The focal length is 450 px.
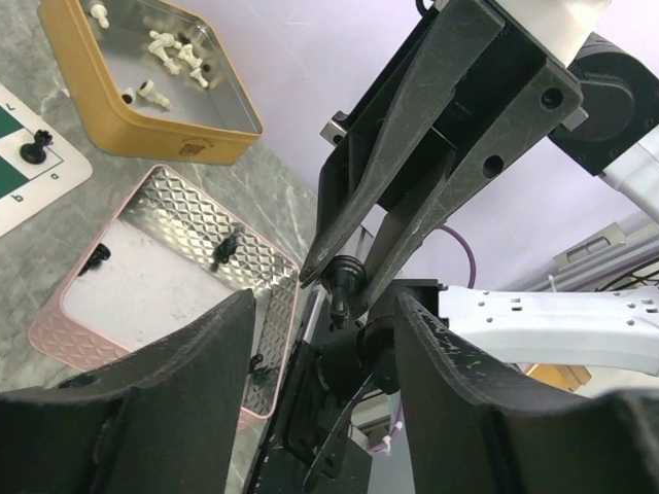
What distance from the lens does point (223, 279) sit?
1.444 ft

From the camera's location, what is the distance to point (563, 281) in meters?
0.655

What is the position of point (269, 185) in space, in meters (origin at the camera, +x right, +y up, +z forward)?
(-0.078, 0.080, 0.585)

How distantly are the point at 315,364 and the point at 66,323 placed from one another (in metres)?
0.247

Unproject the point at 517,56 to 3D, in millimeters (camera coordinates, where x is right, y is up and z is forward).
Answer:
(73, 74, 170)

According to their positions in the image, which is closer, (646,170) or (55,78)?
(646,170)

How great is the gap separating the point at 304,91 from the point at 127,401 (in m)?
0.578

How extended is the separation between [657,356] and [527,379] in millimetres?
349

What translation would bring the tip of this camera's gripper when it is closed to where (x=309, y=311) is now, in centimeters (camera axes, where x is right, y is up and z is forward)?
(-2.1, -5.6, 36.6)

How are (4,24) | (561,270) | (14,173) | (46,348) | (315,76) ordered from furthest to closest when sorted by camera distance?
(561,270), (315,76), (4,24), (14,173), (46,348)

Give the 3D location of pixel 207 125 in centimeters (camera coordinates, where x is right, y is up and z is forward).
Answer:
(-14.8, 14.8, 54.3)

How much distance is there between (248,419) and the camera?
0.332m

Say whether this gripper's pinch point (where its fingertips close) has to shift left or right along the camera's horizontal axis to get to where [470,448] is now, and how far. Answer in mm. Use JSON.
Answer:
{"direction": "right", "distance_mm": 22}

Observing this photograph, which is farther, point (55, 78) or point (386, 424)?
point (386, 424)

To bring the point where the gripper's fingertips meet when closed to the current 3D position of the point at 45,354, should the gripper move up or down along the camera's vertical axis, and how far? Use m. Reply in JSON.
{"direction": "down", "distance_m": 0.052}

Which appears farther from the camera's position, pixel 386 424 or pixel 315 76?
pixel 315 76

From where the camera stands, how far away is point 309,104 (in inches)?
23.71

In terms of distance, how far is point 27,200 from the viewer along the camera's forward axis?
33.5cm

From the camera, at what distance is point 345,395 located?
44.3cm

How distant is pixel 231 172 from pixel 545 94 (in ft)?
1.388

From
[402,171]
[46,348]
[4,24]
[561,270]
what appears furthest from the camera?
[561,270]

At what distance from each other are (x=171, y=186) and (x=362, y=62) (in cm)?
29.6

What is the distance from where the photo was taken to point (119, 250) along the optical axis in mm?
369

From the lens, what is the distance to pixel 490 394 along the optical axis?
0.067 meters

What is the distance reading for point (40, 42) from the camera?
1.387 ft

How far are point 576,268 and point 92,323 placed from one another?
25.02 inches

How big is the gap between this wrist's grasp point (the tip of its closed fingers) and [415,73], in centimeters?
9.2
